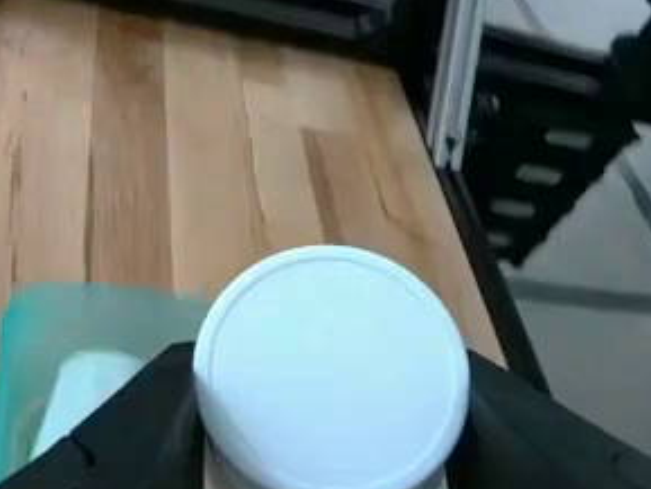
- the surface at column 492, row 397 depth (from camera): 89 mm
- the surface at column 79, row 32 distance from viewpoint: 466 mm
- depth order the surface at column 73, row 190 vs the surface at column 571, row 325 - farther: the surface at column 571, row 325
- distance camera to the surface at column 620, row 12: 3082 mm
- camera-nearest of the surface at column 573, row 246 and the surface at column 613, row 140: the surface at column 613, row 140
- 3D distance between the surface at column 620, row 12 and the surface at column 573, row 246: 1369 mm
